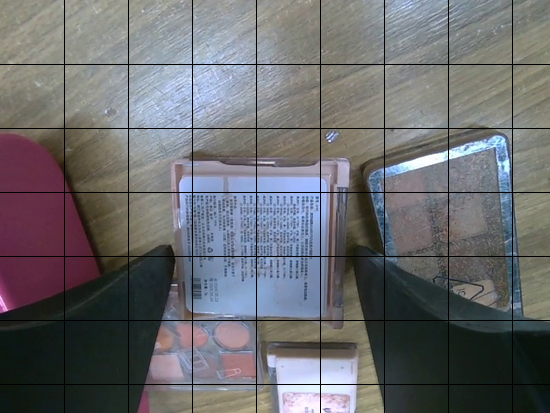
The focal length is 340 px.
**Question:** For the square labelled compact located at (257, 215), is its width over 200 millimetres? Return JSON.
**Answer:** {"estimate": false}

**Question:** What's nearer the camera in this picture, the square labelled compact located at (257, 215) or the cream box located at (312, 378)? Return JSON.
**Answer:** {"estimate": "square labelled compact"}

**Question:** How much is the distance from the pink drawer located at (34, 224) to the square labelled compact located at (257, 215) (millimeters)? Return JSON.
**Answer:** {"estimate_mm": 84}

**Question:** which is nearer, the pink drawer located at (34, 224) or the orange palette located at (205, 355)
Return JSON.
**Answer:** {"estimate": "pink drawer"}

